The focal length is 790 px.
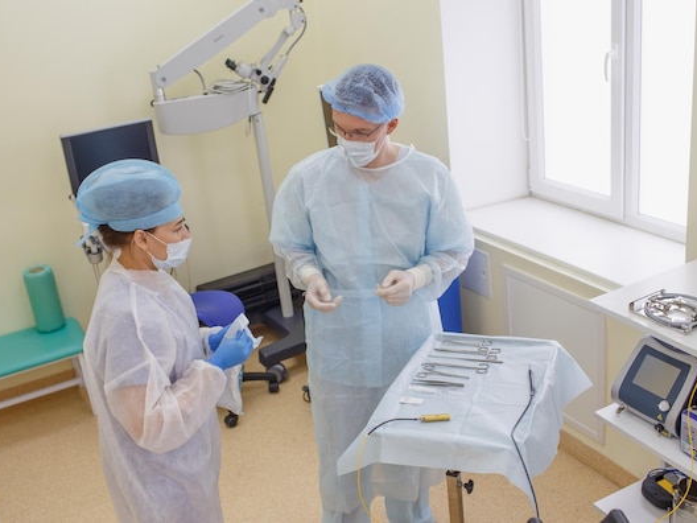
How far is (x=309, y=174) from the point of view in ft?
6.74

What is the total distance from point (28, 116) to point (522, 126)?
2.02m

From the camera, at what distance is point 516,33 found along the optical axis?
2.94 meters

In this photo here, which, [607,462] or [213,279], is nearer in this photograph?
[607,462]

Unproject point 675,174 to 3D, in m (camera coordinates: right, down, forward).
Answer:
(1.03, -0.27, 2.50)

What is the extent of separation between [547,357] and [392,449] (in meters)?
0.44

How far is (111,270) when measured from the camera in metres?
1.66

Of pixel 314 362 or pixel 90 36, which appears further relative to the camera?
pixel 90 36

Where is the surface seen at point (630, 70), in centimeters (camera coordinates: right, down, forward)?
(89, -60, 250)

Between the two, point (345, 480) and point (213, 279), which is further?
point (213, 279)

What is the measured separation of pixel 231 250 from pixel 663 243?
6.83 feet

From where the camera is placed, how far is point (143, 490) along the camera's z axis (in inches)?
66.8

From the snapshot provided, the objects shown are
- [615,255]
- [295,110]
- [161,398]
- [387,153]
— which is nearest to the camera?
[161,398]

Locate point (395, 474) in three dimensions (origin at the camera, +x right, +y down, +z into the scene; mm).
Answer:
(127, 580, 2141)

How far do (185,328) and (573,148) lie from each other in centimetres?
176

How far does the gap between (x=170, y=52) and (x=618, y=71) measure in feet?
6.31

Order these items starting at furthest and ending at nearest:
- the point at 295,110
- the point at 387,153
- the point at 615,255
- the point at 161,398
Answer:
the point at 295,110 > the point at 615,255 > the point at 387,153 > the point at 161,398

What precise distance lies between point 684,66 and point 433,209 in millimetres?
951

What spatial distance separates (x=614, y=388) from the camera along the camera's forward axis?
1.89 m

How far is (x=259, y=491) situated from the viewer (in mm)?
2744

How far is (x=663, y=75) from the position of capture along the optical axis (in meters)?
2.43

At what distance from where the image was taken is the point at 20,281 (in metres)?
3.42

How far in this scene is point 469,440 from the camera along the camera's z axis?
1558mm
